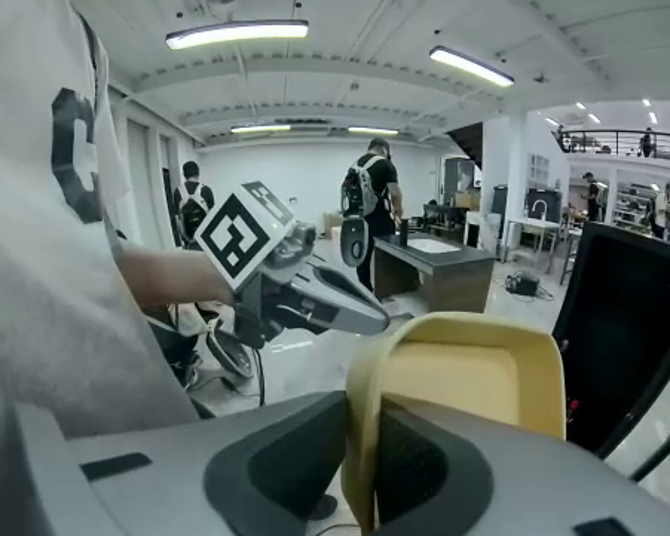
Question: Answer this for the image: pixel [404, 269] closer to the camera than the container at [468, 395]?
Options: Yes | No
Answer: No

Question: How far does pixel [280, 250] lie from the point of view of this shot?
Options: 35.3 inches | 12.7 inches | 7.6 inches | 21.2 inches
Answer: 7.6 inches

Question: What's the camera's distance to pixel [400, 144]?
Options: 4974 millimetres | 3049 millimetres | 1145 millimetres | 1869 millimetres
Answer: 4974 millimetres

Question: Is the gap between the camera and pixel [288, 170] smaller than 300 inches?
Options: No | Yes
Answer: Yes

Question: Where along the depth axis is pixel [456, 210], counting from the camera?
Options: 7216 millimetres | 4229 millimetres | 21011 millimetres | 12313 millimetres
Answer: 4229 millimetres

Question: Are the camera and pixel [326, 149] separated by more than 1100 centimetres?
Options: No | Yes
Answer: No

